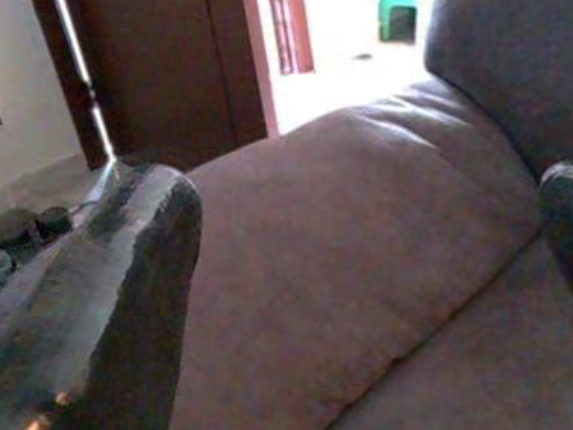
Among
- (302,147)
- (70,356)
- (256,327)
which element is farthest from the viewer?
(302,147)

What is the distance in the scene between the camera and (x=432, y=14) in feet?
2.48

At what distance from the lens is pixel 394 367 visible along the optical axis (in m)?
0.52

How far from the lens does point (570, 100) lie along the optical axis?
62.4 centimetres

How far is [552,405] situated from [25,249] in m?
0.71

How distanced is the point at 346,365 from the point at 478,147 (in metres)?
0.30

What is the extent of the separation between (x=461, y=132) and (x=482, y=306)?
0.20m

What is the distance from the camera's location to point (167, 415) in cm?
7.9

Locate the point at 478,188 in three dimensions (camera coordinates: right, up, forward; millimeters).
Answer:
(196, 28, 620)

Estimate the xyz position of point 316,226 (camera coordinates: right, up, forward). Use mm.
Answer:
(26, -8, 526)

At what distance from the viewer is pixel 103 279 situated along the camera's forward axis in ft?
0.22

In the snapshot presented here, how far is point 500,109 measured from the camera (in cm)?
67.7

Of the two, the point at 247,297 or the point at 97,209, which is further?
the point at 247,297

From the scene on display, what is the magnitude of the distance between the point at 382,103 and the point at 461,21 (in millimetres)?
138

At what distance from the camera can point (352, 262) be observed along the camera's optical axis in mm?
516

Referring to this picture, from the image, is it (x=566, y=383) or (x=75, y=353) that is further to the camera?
(x=566, y=383)

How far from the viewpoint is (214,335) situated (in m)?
0.45

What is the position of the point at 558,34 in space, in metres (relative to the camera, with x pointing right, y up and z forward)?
(0.287, 0.192, 0.628)

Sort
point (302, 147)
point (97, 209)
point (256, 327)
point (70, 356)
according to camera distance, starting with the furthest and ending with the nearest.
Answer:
point (302, 147) → point (256, 327) → point (97, 209) → point (70, 356)

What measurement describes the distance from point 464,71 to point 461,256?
255mm

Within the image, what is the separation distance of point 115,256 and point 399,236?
1.624 ft

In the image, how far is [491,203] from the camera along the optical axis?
2.034 ft
